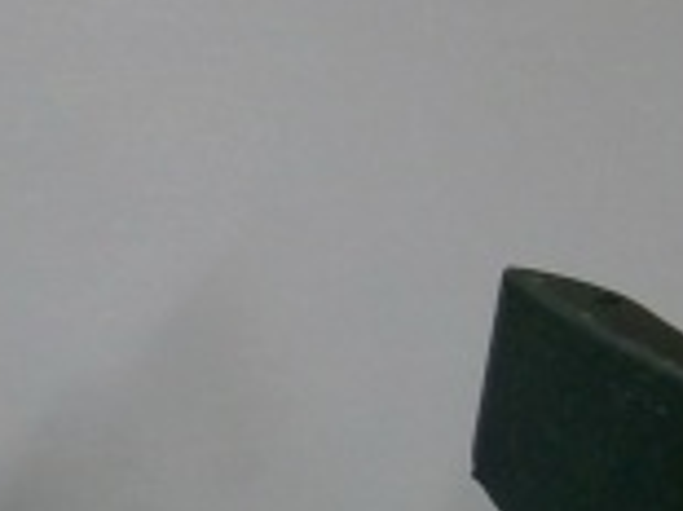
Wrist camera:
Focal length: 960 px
how far away is the spot at (152, 275) from the camera in this shot
Reply in plain English.
Answer: Its depth is about 16.0cm.
how far away is the spot at (667, 447) from the camera in this shot
Reply in plain English.
Answer: Its depth is about 8.7cm.
how far away is the spot at (129, 226) from the camera in this shot
Reply in plain English.
Answer: Its depth is about 16.4cm.
how far away is the spot at (332, 200) from the camera in this shot
Reply in plain English.
Answer: Its depth is about 18.0cm.
how far away is the spot at (570, 33) from the camera in this shot
Reply in plain English.
Answer: Its depth is about 22.2cm.
how far away is the spot at (196, 143) from the camera in this shot
Reply in plain English.
Answer: Its depth is about 17.8cm.
How far apart, point to point, are the spot at (570, 33) and the spot at (667, 447)? Reply in plain English.
Answer: Somewhere around 15.0cm.
If I'm looking through this camera, how far away is the spot at (548, 495)? Reply in plain English.
Answer: 10.1cm from the camera.
